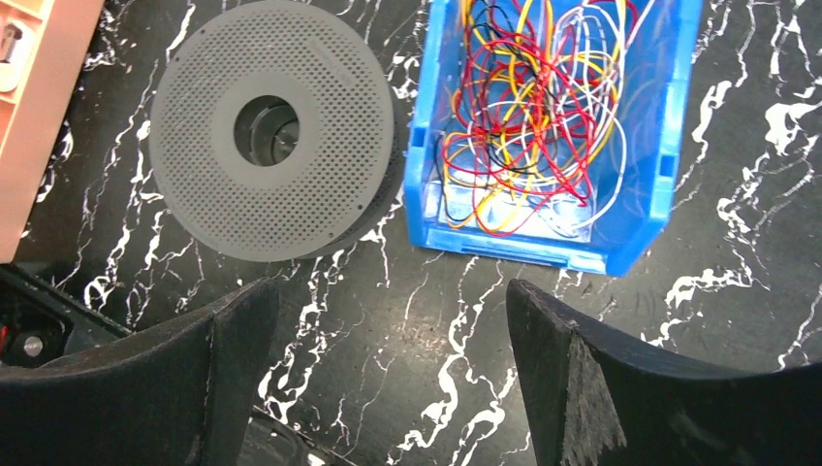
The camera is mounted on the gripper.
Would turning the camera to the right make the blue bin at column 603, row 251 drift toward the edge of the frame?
no

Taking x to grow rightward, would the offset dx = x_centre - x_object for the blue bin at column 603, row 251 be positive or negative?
negative

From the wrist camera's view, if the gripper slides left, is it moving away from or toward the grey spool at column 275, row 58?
toward

